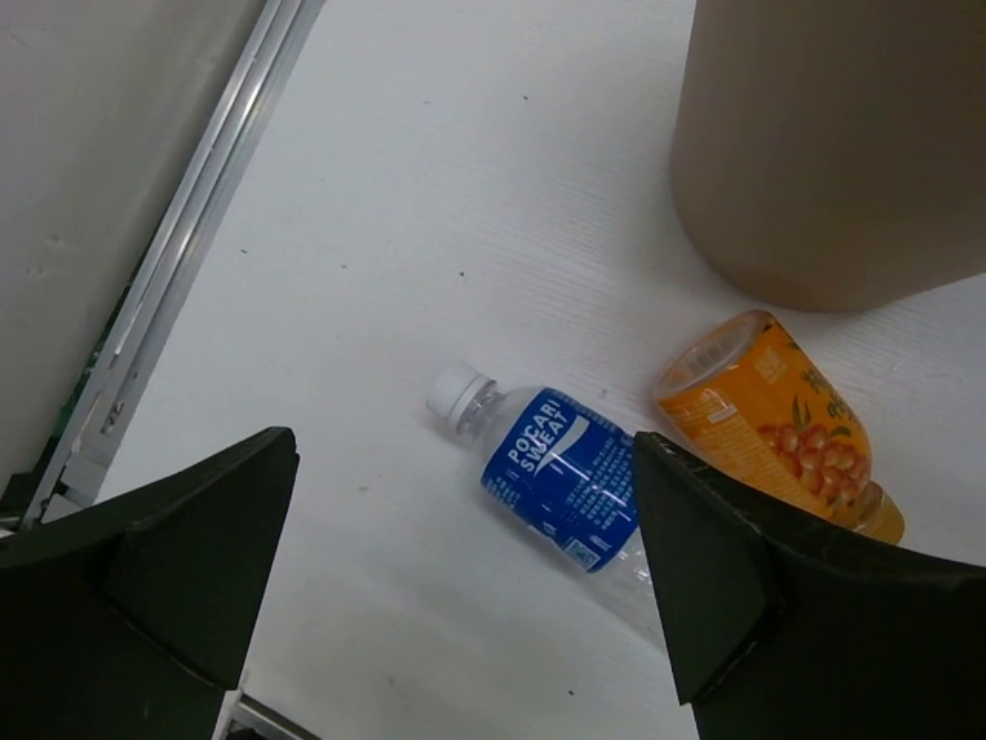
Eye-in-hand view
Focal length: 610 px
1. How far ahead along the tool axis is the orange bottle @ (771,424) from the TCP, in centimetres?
Approximately 6.0cm
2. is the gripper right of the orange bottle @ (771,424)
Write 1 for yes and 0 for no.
0
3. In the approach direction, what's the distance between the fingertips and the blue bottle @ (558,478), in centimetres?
Approximately 5.2cm
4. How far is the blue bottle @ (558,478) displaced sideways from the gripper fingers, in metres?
Right: 0.039m
